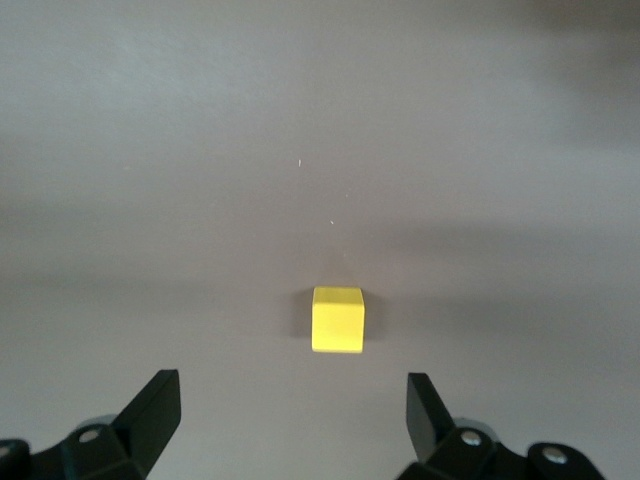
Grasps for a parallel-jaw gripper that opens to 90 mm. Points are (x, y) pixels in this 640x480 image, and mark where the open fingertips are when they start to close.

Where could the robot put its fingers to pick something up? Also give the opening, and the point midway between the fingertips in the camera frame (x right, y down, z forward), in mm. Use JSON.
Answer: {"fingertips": [[303, 314], [371, 316]], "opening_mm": 70, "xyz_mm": [15, 75, 394]}

